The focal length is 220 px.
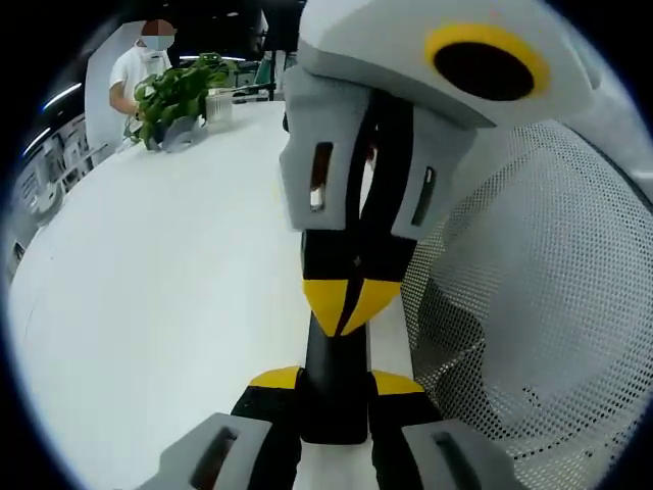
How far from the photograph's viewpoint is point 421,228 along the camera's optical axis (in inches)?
3.90

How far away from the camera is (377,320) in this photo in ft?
0.520

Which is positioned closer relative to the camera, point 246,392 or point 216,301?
point 246,392

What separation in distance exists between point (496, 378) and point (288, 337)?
0.151 metres

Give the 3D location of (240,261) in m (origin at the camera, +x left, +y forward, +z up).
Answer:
(0.087, 0.179, 0.000)

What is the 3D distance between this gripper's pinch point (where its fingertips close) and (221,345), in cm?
7.8

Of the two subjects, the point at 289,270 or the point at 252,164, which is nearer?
the point at 289,270

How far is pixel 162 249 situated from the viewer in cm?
17.3

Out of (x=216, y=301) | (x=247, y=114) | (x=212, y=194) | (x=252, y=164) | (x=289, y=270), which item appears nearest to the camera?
(x=216, y=301)

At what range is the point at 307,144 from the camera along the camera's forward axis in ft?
0.229

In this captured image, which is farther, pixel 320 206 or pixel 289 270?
pixel 289 270

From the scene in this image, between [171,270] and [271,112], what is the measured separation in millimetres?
839

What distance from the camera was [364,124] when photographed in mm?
69

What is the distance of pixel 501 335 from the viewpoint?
0.376 feet

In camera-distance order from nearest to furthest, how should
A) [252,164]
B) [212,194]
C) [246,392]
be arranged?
[246,392] → [212,194] → [252,164]

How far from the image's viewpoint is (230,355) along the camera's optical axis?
123mm

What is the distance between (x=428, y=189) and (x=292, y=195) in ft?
0.200

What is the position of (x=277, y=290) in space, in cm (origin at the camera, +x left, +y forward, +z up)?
(4.8, 16.5, -2.2)

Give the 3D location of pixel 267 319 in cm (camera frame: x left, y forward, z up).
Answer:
(5.1, 14.7, -4.1)

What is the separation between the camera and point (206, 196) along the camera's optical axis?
0.798 ft

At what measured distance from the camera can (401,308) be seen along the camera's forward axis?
168mm

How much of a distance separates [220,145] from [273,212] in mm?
329

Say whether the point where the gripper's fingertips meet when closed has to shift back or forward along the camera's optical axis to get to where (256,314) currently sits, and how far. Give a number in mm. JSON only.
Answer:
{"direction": "forward", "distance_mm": 23}

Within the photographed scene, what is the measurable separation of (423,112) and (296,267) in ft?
0.496

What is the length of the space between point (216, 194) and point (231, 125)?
1.660 ft

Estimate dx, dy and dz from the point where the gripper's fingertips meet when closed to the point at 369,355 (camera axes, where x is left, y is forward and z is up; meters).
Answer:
(-0.025, 0.012, -0.013)

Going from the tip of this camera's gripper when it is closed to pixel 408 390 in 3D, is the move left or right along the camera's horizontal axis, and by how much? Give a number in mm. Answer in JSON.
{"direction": "right", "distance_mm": 34}
